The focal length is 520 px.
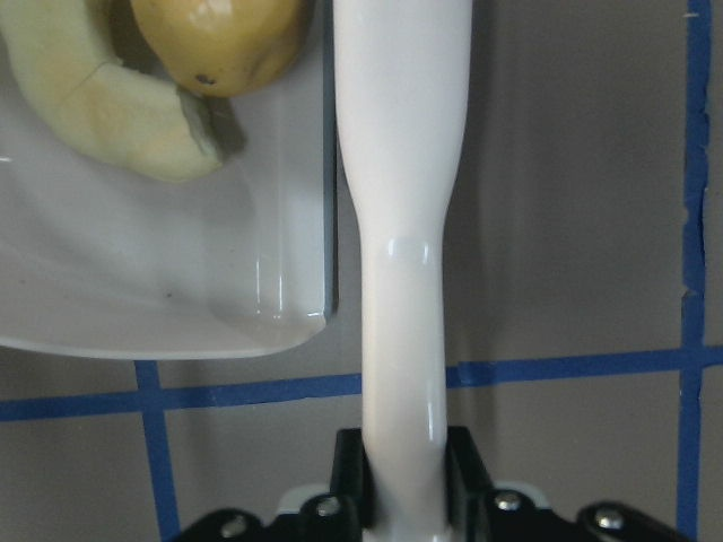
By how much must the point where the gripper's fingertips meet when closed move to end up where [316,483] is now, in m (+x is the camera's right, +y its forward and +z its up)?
(-0.033, 0.081, -0.039)

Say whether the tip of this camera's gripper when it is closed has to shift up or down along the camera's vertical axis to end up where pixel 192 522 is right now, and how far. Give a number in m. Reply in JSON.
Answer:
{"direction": "down", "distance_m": 0.059}

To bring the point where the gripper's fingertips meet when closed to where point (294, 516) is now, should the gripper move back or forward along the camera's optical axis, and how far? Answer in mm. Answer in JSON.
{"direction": "back", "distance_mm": 50}

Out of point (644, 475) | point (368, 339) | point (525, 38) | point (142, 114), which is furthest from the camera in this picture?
point (644, 475)

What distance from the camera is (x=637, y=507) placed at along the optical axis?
9.51 inches

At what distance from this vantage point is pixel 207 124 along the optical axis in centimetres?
19.8

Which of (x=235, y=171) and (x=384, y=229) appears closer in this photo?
(x=384, y=229)

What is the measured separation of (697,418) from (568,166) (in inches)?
5.05

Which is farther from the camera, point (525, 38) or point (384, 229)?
point (525, 38)

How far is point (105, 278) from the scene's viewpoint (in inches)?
8.74

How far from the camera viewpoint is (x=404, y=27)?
15.0 centimetres

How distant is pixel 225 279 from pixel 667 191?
0.618 feet

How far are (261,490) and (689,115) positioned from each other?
0.804 ft

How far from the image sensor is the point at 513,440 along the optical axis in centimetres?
23.7

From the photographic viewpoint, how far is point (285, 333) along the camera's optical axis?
0.228 m

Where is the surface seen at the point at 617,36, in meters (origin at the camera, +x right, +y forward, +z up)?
(0.101, 0.207, 0.094)

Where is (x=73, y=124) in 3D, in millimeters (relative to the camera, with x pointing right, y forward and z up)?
(-104, 187, 53)

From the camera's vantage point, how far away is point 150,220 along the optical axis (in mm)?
219

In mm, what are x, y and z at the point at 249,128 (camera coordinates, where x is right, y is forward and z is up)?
(-46, 214, 59)

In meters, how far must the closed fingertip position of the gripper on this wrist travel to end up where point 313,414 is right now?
0.083

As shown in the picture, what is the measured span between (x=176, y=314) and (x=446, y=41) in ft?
0.504

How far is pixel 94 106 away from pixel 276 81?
0.221 ft

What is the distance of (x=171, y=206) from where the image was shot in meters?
0.218

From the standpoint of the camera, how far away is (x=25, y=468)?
9.50 inches

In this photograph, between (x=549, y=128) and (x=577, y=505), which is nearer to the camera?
(x=549, y=128)

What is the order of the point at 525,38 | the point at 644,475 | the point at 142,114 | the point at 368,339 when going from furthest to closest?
the point at 644,475
the point at 525,38
the point at 142,114
the point at 368,339

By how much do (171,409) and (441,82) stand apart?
18.0 centimetres
